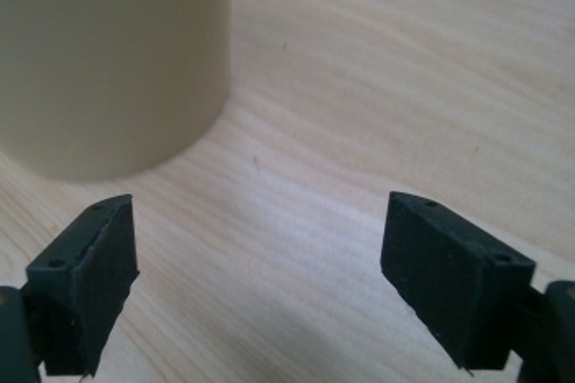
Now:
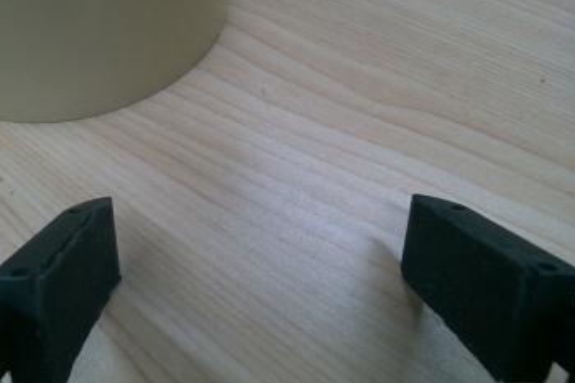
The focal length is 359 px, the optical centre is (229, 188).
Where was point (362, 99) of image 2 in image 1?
[332, 164]
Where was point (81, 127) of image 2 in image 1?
[116, 186]
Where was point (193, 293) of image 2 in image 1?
[197, 316]
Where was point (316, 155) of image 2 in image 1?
[293, 210]
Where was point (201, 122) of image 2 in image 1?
[206, 183]
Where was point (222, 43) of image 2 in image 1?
[224, 116]
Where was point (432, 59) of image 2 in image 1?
[391, 130]
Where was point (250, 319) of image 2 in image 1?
[239, 336]
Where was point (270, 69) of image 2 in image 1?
[261, 139]
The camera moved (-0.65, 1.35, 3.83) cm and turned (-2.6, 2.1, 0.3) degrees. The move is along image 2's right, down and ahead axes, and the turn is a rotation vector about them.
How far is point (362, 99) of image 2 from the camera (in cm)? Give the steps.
Match in image 1: (332, 164)
Lens distortion: small
Without the rotation = (332, 164) rotated by (2.6, -2.1, -0.3) degrees = (318, 147)
Parallax in y = 147 − 99 = 48 px
Pixels from centre = 147 − 188 = -41 px
Depth = (focal length × move down − pixels from centre × move ahead) / parallax = (359 × 1.35 − (-41) × 3.83) / 48 = (484.65 − (-157.03)) / 48 = 641.68 / 48 = 13.4 cm
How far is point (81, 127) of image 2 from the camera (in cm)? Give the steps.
Match in image 1: (116, 186)
Lens distortion: small
Without the rotation = (116, 186) rotated by (2.6, -2.1, -0.3) degrees = (101, 170)
Parallax in y = 170 − 127 = 43 px
Pixels from centre = 170 − 188 = -18 px
Depth = (focal length × move down − pixels from centre × move ahead) / parallax = (359 × 1.35 − (-18) × 3.83) / 43 = (484.65 − (-68.94)) / 43 = 553.59 / 43 = 12.9 cm
